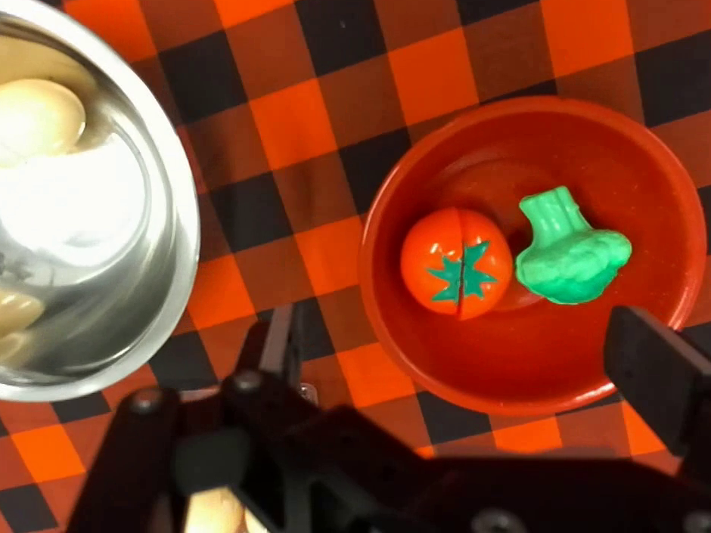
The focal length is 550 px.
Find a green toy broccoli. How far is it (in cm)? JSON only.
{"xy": [568, 249], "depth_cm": 27.8}
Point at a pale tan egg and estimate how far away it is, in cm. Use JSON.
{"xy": [23, 122], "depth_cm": 28.5}
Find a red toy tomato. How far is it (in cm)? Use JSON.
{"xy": [455, 262], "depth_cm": 28.3}
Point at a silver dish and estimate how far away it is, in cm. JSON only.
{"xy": [184, 284], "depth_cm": 26.6}
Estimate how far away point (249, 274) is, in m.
0.343
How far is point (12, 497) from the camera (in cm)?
41.1
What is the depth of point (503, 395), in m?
0.307
